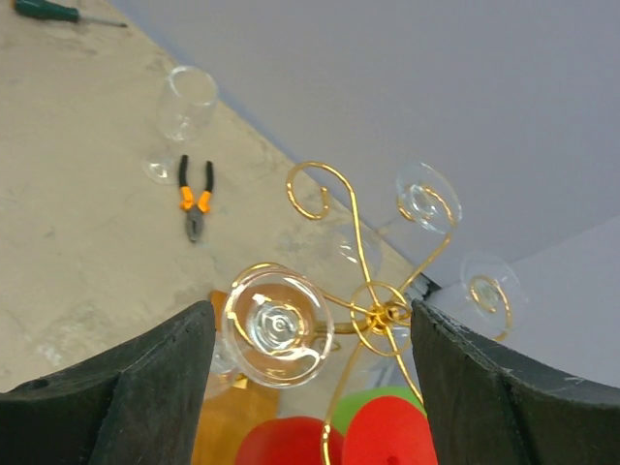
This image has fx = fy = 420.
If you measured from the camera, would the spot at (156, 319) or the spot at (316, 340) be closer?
spot at (316, 340)
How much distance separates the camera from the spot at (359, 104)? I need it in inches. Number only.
25.3
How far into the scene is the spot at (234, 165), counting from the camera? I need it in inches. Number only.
27.9
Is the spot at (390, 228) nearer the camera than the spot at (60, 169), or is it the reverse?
spot at (60, 169)
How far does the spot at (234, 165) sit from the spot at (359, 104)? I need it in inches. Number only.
9.0
